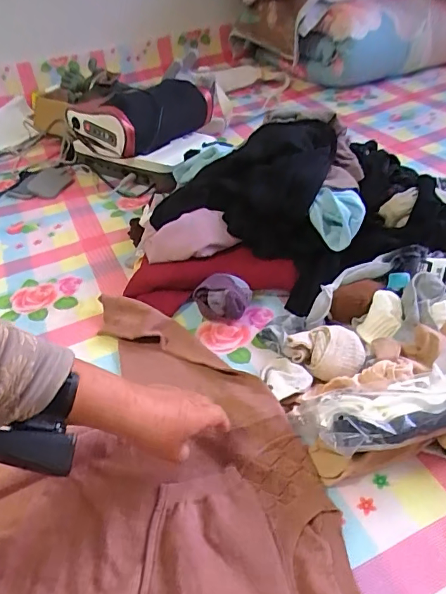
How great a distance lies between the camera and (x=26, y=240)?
994mm

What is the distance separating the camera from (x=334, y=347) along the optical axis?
60.5cm

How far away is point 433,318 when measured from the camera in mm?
615

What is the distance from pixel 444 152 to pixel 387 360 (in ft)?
2.42

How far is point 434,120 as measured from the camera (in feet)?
4.12

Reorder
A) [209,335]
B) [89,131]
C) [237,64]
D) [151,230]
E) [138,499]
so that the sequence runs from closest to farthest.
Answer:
1. [138,499]
2. [209,335]
3. [151,230]
4. [89,131]
5. [237,64]

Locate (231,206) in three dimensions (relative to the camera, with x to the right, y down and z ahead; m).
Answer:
(0.014, -0.147, 0.762)

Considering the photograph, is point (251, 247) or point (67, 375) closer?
point (67, 375)

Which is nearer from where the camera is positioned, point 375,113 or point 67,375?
point 67,375

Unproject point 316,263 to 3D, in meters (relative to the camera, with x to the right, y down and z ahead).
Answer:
(0.147, -0.052, 0.737)

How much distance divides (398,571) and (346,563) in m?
0.05

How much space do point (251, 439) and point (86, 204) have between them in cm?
74.9

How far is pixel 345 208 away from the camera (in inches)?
27.88

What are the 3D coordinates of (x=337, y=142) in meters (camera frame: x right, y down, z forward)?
(0.200, -0.270, 0.817)

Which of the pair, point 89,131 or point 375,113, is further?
point 375,113

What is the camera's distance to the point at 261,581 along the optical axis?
43.7 centimetres

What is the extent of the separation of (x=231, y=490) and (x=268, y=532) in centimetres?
6.1

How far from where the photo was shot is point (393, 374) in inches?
21.39

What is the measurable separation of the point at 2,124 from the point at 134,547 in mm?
1347

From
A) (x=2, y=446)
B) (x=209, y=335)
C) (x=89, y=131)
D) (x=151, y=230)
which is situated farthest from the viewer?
(x=89, y=131)

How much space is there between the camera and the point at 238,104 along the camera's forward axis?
144.0 cm

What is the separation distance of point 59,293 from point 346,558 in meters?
0.62

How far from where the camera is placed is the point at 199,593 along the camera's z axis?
430mm
